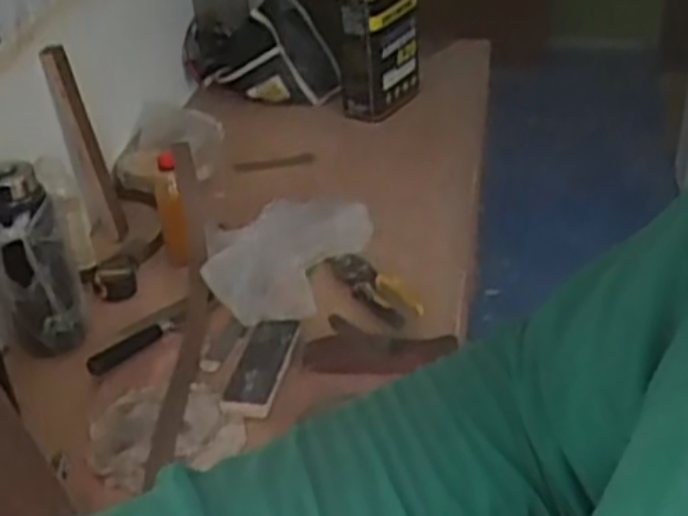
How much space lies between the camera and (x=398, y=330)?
3.927ft

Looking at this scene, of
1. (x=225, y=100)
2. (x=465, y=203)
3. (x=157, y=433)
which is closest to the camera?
(x=157, y=433)

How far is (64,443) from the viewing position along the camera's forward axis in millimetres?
1128

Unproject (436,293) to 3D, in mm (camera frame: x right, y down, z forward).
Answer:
(127, 49, 1281)

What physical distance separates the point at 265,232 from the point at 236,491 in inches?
36.82

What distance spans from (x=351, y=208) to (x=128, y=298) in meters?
0.354

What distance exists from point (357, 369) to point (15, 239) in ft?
1.470

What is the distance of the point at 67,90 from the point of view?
1314 millimetres

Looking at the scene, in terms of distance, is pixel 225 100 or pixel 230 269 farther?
pixel 225 100

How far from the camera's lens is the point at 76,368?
1196 millimetres

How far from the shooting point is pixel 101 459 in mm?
1073

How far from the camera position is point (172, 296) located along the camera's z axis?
4.385ft

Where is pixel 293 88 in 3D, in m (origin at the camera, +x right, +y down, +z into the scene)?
(-0.096, -0.323, 1.776)

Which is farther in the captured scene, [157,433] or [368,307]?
[368,307]

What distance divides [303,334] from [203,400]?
0.528 ft

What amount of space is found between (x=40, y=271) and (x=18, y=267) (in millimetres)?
27

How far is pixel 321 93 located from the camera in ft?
5.883

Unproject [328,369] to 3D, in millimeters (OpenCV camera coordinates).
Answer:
(-20, 138, 1155)

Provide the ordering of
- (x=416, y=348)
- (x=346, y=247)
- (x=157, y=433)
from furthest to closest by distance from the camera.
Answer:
(x=346, y=247)
(x=416, y=348)
(x=157, y=433)

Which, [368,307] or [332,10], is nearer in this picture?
[368,307]

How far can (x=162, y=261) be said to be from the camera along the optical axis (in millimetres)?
1411

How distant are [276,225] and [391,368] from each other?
0.284m

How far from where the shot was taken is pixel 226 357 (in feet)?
3.914
